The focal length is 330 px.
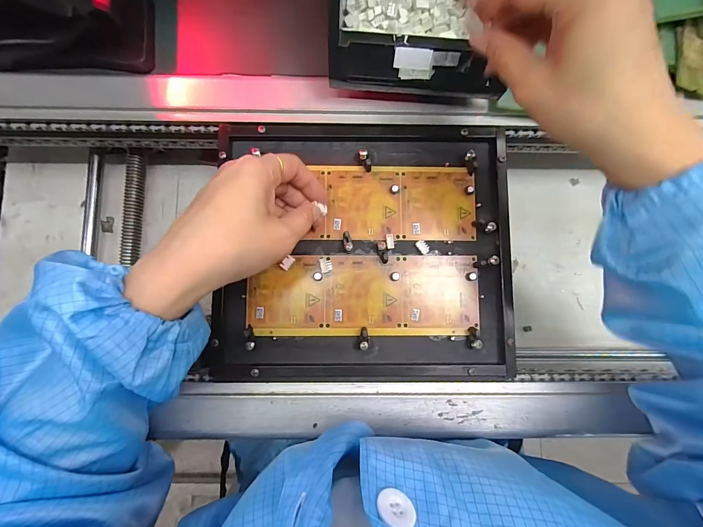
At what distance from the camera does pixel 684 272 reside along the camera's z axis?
0.541 feet

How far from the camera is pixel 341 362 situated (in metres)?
0.299

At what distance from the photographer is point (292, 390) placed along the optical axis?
11.69 inches

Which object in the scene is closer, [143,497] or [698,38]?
[143,497]

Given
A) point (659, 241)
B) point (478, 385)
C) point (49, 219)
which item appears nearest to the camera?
point (659, 241)

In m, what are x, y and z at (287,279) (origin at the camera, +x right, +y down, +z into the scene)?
(-0.059, 0.015, 0.309)

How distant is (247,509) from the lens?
0.622 ft

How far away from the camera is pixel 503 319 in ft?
0.995

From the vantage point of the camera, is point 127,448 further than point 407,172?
No

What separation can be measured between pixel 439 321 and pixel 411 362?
45 millimetres

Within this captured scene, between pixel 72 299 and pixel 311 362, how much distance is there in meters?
0.184

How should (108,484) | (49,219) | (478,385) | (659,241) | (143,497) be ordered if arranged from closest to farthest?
(659,241) → (108,484) → (143,497) → (478,385) → (49,219)

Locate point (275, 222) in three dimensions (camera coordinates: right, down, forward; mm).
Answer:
(-51, -27, 222)

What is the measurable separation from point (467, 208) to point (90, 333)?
297 mm

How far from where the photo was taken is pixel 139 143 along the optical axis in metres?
0.353

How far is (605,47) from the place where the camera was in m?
0.161

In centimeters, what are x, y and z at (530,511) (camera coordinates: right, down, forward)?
(9.4, 13.0, 17.4)

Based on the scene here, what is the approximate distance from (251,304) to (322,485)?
17.6 cm

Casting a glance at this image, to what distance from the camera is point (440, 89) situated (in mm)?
294

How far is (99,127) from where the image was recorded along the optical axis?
1.048 feet

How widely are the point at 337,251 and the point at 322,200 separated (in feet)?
0.184

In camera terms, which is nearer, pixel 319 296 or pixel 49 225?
pixel 319 296

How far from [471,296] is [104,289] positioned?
0.277m
